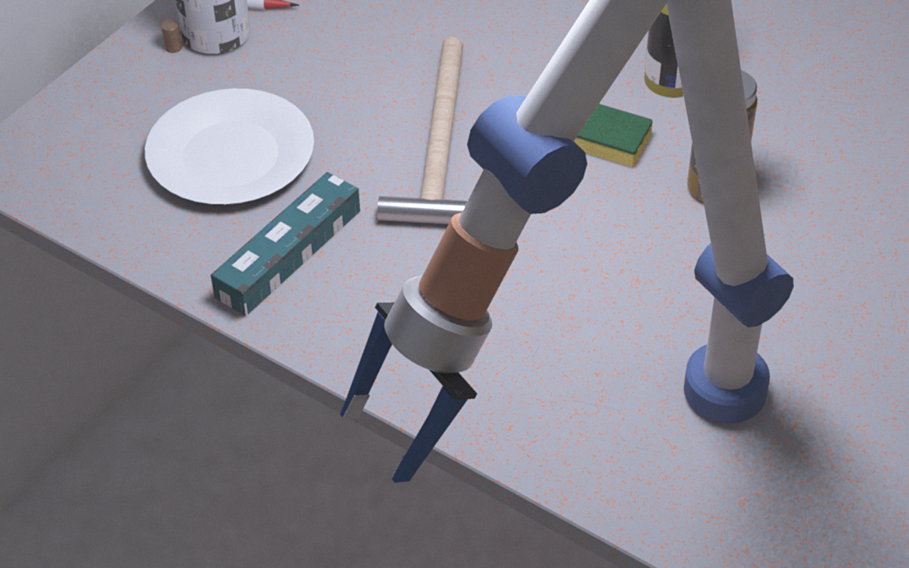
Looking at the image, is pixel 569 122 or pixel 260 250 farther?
pixel 260 250

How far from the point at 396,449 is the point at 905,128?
3.441 ft

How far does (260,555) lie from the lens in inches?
101.52

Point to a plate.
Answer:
(229, 145)

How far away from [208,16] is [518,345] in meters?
0.572

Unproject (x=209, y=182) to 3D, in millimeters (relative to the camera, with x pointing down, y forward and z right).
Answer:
(-111, 1910, -269)

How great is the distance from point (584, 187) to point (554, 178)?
2.109ft

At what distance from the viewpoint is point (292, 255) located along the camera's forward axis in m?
1.805

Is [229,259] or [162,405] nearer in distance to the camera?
[229,259]

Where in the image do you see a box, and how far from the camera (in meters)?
[285, 243], 1.801 meters

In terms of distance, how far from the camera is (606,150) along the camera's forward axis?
6.306ft

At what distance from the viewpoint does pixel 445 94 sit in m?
1.973

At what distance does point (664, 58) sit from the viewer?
6.443ft

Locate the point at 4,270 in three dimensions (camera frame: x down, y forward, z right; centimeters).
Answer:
(-1.8, 239.6, -62.0)

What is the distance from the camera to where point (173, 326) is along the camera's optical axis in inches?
111.61

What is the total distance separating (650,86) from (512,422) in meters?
0.513

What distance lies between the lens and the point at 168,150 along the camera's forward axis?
193.7 cm

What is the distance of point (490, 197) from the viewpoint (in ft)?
4.206

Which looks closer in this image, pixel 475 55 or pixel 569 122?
pixel 569 122
